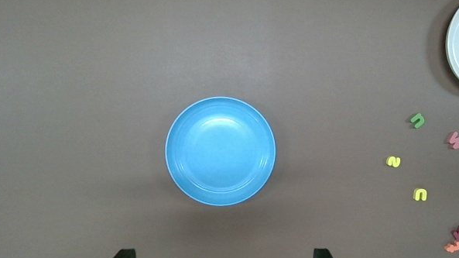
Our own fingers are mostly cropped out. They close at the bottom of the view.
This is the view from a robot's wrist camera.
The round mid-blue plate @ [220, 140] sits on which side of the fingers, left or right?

left

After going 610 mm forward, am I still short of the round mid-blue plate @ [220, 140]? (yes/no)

No.

